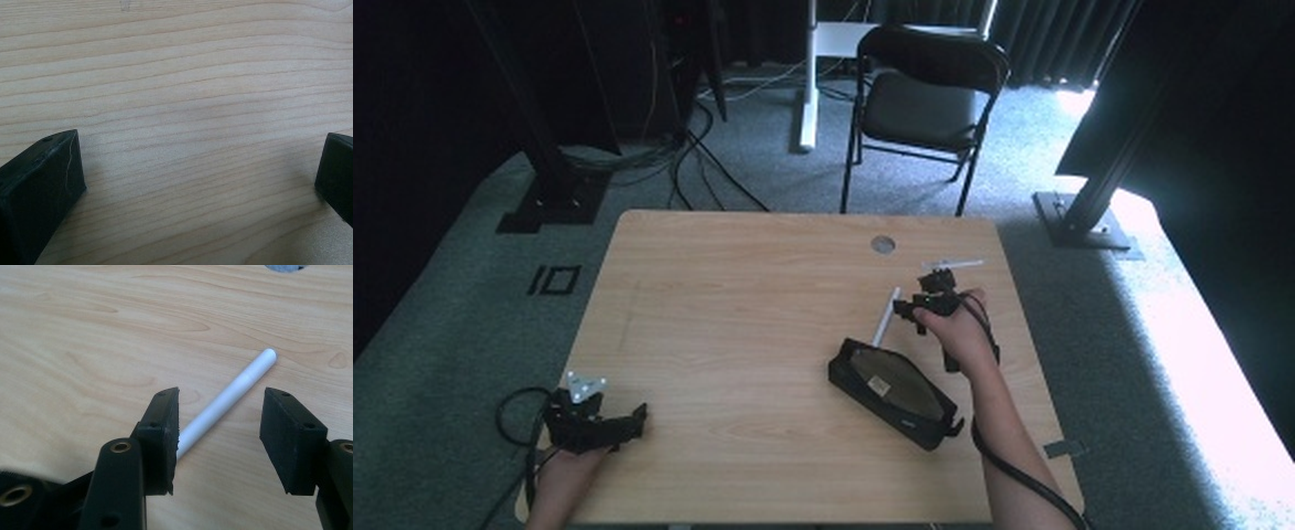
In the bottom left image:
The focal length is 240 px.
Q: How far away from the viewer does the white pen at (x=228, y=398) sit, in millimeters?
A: approx. 166 mm
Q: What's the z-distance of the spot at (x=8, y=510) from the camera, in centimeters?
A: approx. 5.5 cm
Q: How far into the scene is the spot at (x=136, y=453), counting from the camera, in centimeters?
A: approx. 6.9 cm
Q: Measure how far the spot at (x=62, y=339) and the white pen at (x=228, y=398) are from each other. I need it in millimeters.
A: approx. 178 mm
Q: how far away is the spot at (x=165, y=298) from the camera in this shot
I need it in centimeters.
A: approx. 23.5 cm
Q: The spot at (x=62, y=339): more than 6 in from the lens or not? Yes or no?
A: yes
